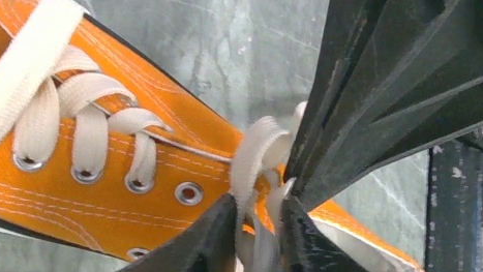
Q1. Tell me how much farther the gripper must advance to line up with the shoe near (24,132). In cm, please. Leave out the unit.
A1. 0.5

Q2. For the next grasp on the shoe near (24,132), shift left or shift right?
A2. left

